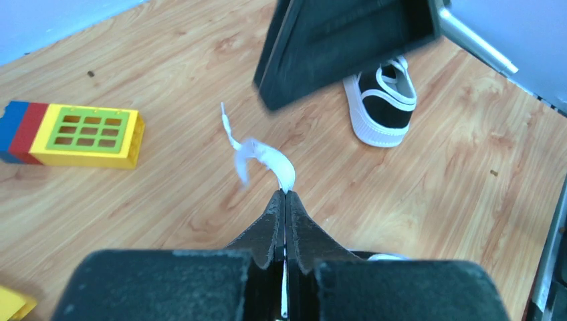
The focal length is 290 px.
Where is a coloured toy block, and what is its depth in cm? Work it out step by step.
Location: (24, 137)
Edge pixels: (24, 162), (31, 102)
Size in pixels = sqrt((31 - 24)^2 + (162 - 102)^2) = 60 px
Physical size: about 6.8 cm
Distance from the camera = focal length * physical size / size in pixels = 290 * 6.8 / 60 = 32.9 cm
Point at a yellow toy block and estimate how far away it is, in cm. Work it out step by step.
Location: (89, 136)
Edge pixels: (85, 165), (89, 107)
Size in pixels = sqrt((89 - 85)^2 + (165 - 107)^2) = 58 px
Physical size: about 6.8 cm
Distance from the camera = focal length * physical size / size in pixels = 290 * 6.8 / 58 = 34.0 cm
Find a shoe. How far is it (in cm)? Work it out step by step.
Location: (380, 90)
Edge pixels: (350, 115), (416, 95)
Size in pixels = sqrt((416 - 350)^2 + (115 - 95)^2) = 69 px
Physical size: about 9.1 cm
Distance from the camera = focal length * physical size / size in pixels = 290 * 9.1 / 69 = 38.2 cm
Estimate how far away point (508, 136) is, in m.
0.489
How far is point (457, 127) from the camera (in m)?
0.476
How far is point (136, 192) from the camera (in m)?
0.335
